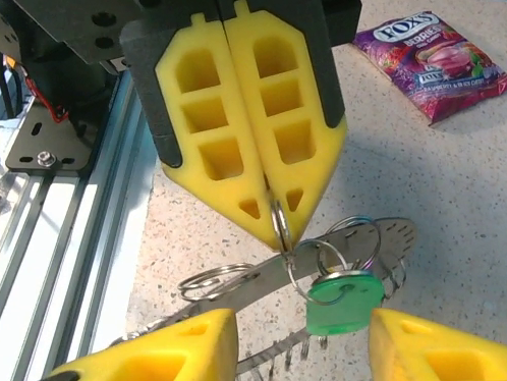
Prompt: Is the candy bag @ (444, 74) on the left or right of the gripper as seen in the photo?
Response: right

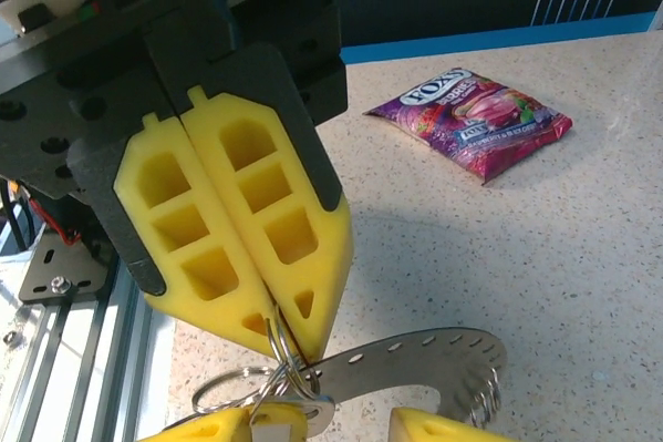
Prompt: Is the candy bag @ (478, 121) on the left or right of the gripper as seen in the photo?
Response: right

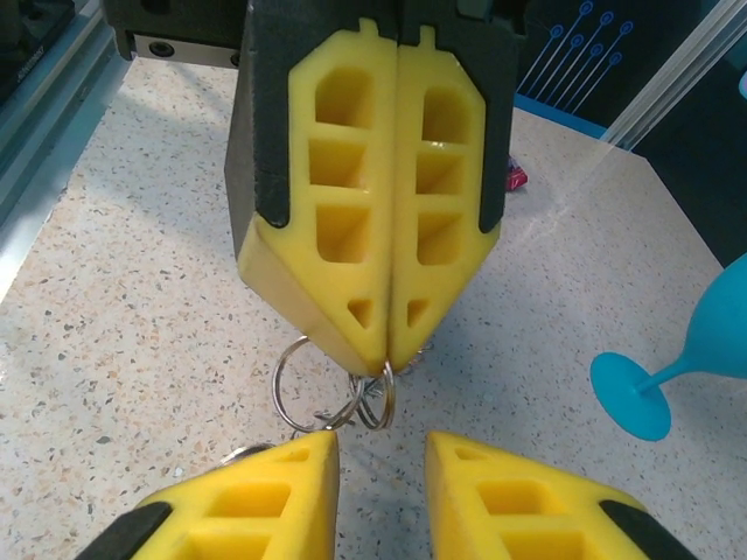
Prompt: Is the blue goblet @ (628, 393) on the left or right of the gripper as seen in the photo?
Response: right

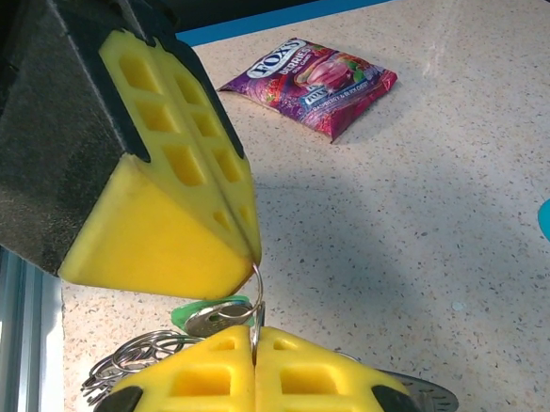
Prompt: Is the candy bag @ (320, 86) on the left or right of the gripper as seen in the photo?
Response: right

